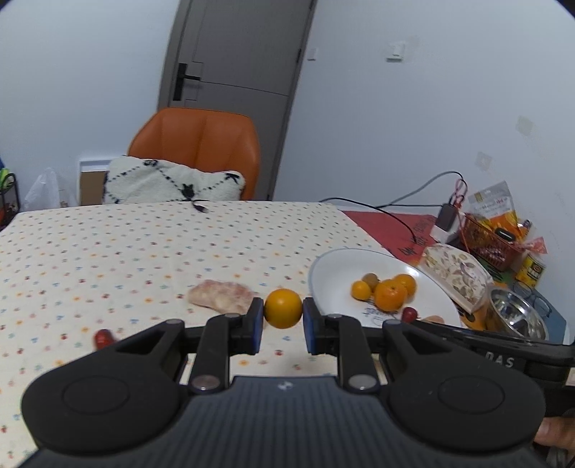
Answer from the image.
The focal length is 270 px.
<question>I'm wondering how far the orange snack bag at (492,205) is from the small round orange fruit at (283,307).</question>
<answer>806 mm</answer>
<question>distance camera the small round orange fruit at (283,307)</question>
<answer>140 mm</answer>
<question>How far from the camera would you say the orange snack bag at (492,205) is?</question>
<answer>622 mm</answer>
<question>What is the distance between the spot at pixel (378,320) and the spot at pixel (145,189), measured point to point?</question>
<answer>745 mm</answer>
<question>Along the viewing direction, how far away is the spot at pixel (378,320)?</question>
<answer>307 mm</answer>
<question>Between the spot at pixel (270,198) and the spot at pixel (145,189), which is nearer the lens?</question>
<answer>the spot at pixel (145,189)</answer>
